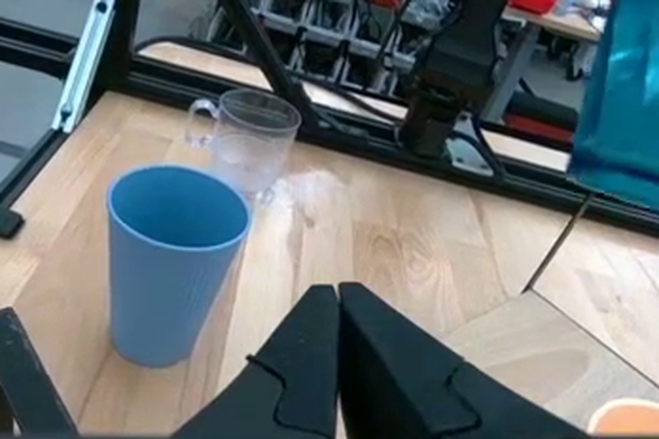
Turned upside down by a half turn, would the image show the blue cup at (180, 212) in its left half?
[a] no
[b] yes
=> a
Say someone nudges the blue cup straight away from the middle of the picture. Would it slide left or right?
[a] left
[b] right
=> a
